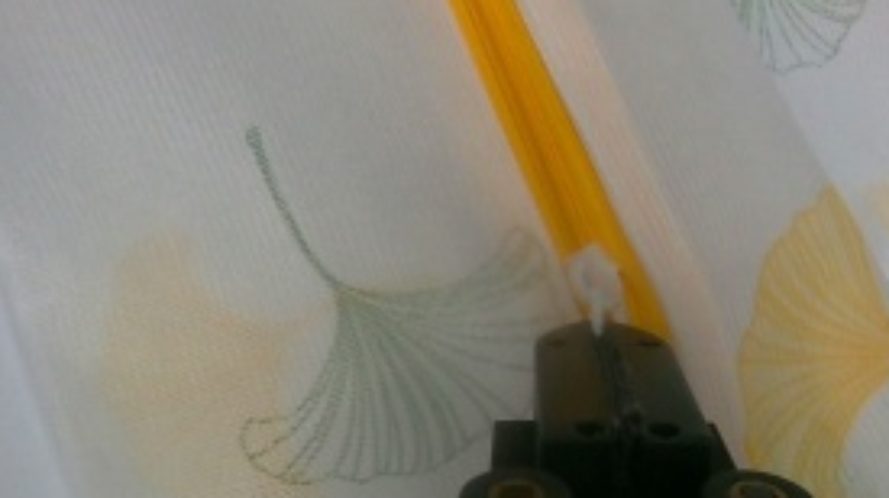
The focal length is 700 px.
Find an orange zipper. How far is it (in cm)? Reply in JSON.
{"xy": [538, 111], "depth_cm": 13.6}
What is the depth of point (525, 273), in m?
0.13
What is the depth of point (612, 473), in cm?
8.1
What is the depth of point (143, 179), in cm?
13.2
